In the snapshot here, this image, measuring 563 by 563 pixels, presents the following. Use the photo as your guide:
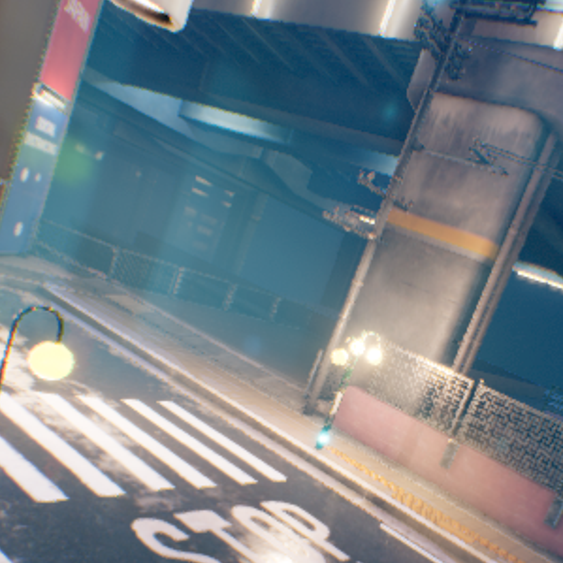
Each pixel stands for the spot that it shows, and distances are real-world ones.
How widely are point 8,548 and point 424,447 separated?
7.89 metres

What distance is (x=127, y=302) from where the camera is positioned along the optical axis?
1893 cm

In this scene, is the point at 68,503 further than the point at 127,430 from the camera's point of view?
No

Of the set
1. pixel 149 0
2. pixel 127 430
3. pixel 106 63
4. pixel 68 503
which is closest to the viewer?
pixel 149 0

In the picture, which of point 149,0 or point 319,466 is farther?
point 319,466

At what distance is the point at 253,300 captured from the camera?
1201 inches

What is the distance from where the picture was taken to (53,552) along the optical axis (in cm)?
585

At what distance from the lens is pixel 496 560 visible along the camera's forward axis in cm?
840

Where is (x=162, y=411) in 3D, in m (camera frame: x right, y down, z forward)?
(-2.07, 2.40, 11.16)

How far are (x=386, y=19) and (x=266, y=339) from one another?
10.3m

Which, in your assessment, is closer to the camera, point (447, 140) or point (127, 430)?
point (127, 430)

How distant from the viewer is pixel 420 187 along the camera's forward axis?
14612 mm

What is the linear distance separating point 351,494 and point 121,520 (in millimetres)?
4361

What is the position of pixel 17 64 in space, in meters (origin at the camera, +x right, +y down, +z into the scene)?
(-0.66, -0.53, 1.88)

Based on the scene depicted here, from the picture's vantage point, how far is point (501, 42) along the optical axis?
14.0m

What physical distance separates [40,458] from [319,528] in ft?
12.0

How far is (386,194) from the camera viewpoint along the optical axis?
1308 cm

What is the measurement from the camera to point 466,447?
11075 millimetres

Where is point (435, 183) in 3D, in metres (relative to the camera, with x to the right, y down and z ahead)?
(3.66, -2.21, 14.36)

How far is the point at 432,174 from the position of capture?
14.5 meters

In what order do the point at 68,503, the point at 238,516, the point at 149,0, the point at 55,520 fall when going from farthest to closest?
the point at 238,516 > the point at 68,503 > the point at 55,520 > the point at 149,0

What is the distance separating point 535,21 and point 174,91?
18.7 m

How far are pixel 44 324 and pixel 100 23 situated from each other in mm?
19734
